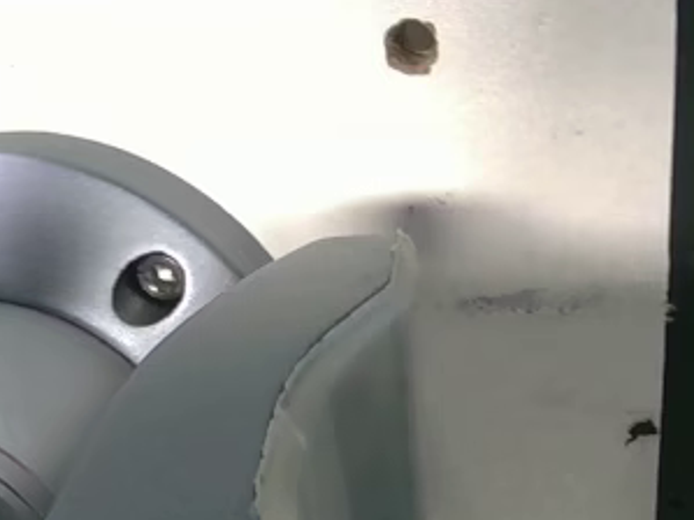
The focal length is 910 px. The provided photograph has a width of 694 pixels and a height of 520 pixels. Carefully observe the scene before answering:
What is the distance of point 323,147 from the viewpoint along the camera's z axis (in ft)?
0.515

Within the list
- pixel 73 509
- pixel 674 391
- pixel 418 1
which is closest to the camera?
pixel 73 509

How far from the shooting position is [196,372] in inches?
3.60

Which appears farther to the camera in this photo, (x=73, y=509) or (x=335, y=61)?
(x=335, y=61)

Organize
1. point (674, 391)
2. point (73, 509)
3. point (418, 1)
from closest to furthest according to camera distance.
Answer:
point (73, 509), point (418, 1), point (674, 391)

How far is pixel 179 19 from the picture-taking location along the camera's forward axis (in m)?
0.153

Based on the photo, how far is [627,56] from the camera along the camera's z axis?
0.138 meters

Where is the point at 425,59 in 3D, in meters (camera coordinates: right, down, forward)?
(0.013, -0.032, 0.146)

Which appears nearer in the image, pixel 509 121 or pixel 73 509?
pixel 73 509

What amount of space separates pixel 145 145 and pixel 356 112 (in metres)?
0.039

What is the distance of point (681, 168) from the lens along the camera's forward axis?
0.143 m

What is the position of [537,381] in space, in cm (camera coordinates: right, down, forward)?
(3.6, 2.3, 16.8)

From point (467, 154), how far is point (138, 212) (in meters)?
0.057

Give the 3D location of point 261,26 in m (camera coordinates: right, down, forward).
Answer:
(-0.014, -0.037, 0.150)

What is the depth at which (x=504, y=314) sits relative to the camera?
16.3 cm

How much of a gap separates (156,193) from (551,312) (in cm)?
7.3

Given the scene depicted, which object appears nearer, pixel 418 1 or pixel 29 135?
pixel 418 1

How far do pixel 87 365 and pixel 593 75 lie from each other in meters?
0.094

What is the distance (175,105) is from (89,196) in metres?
0.021

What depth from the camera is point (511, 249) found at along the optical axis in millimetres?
157

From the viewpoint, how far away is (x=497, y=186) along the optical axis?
0.152 metres

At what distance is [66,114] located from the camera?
16.6 cm

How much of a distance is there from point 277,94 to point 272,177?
0.050 ft
